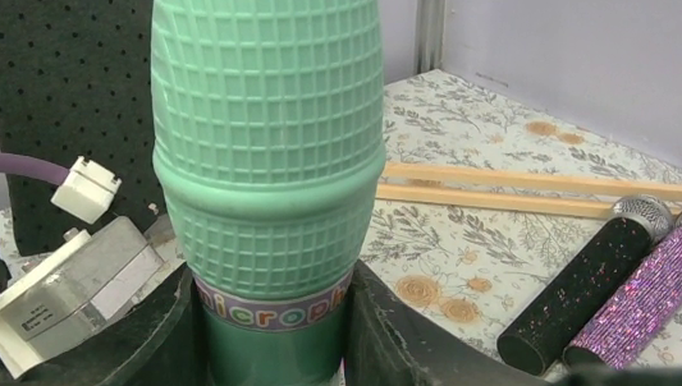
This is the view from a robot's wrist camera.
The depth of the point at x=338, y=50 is 89 millimetres.
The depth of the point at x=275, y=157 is 92 millimetres.
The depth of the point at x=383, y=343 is 90 millimetres.
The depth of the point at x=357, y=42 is 92 millimetres.
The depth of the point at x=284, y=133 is 90 millimetres.
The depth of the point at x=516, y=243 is 558 millimetres.
